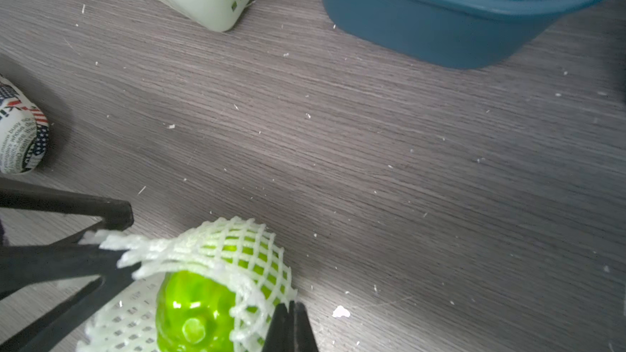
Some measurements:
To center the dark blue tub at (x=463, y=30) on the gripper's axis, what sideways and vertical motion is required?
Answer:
Right: 8.3cm / up: 9.6cm
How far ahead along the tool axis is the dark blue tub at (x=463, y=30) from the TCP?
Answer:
7.4cm
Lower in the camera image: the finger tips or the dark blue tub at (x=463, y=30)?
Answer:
The finger tips
